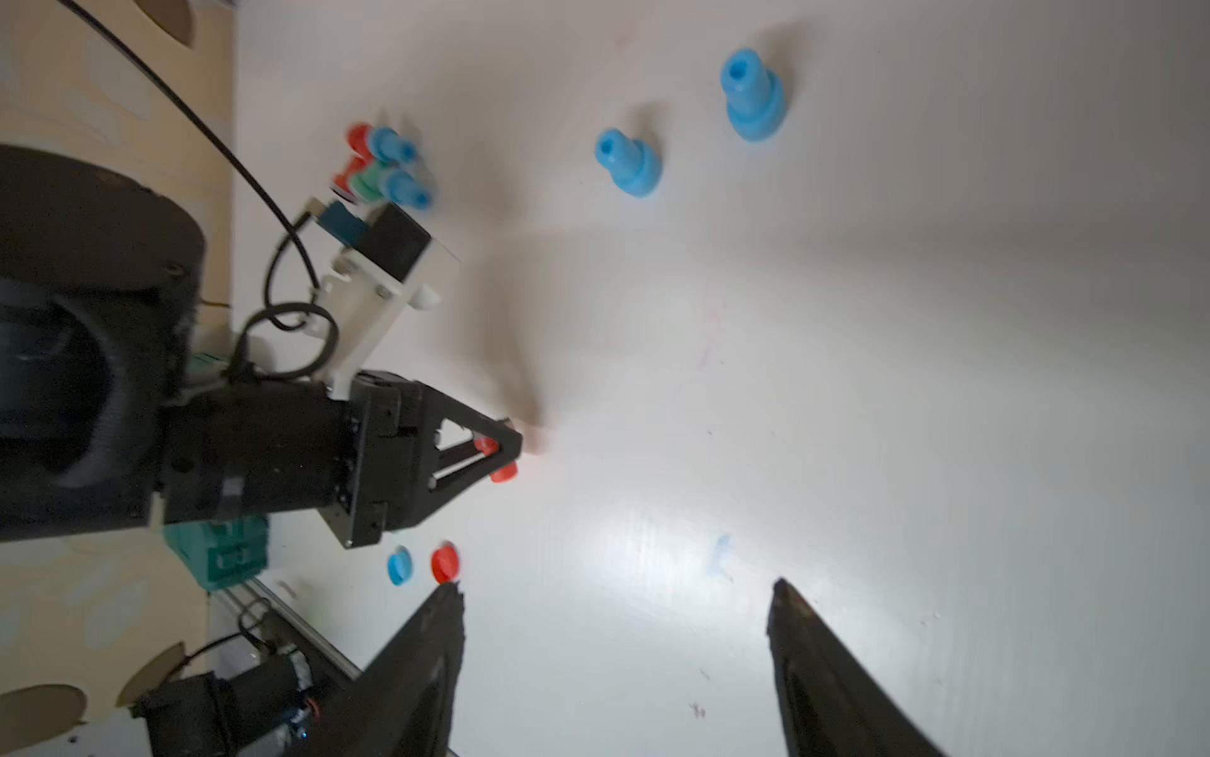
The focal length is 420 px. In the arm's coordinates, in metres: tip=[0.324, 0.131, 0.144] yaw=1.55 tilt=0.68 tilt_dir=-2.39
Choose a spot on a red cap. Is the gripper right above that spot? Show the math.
Red cap: pixel (447, 556)
Where the gripper would land: (751, 481)
Error right in the image: about -0.229 m
Error up in the image: about -0.084 m
Image right, in the arm's axes = (cos(yaw), sin(yaw)) = (cos(1.55), sin(1.55)) = (0.021, 1.000)
Image up, in the arm's axes = (-sin(yaw), cos(yaw)) = (-1.000, 0.021)
Move = error right * image right + error up * image up = -0.229 * (0.021, 1.000) + (-0.084) * (-1.000, 0.021) = (0.079, -0.231) m
Target = tip + move = (0.324, 0.131) + (0.079, -0.231) = (0.403, -0.100) m
Length of the move = sqrt(0.079^2 + (-0.231)^2) = 0.244 m
Lined up (within 0.02 m)? 0.244 >= 0.02, so no
